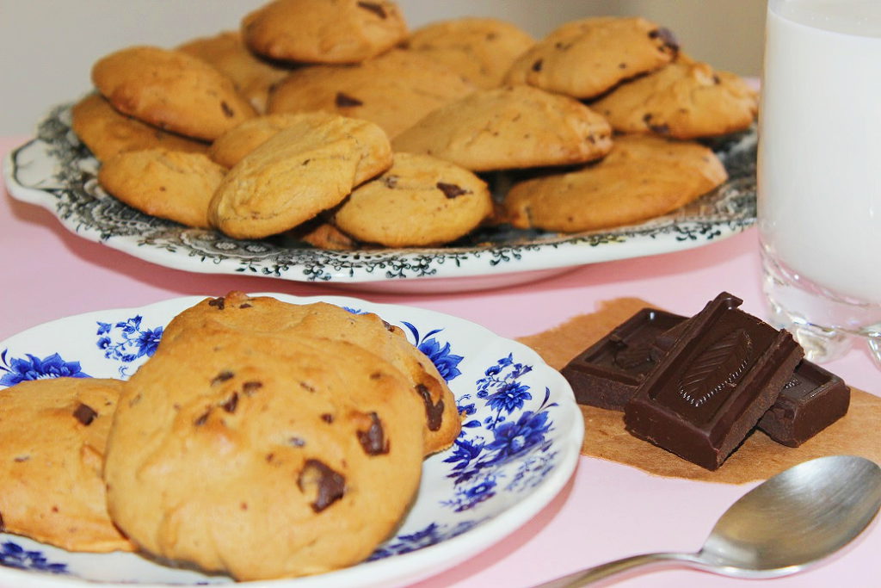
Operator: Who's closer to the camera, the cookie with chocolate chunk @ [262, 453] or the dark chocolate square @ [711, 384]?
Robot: the cookie with chocolate chunk
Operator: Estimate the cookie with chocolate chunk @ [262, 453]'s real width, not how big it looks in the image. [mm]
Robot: roughly 69 millimeters
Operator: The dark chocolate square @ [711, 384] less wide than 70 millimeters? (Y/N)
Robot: Y
